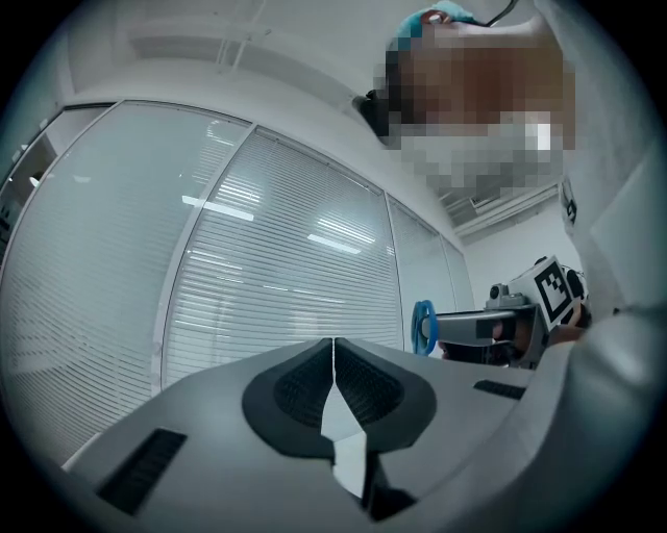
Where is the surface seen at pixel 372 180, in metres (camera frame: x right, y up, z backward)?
(0.323, 0.720, -1.208)

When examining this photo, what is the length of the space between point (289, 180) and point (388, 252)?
748 millimetres

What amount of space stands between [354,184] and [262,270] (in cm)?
92.2

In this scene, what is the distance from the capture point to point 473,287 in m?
2.219

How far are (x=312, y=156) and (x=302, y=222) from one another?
571 mm

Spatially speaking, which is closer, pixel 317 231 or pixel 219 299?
pixel 219 299

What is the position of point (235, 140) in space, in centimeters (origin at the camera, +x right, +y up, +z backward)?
(-52.0, 66.3, -61.0)

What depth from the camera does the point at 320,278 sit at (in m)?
0.682

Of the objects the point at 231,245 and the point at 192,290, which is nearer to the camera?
the point at 192,290

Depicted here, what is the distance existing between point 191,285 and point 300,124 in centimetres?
129.3

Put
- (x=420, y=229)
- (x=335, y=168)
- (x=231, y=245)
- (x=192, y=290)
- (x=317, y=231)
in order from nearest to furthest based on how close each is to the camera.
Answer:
1. (x=192, y=290)
2. (x=231, y=245)
3. (x=317, y=231)
4. (x=335, y=168)
5. (x=420, y=229)

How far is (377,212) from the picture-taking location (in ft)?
3.654

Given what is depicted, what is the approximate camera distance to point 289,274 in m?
0.611

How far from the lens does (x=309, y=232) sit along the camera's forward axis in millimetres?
726

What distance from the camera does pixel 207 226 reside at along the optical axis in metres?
0.476

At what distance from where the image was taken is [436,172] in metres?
2.198

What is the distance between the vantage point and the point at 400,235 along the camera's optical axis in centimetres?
118.7

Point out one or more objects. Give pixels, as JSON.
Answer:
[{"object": "pale shirt", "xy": [625, 250]}, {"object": "scissors", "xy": [425, 325]}]
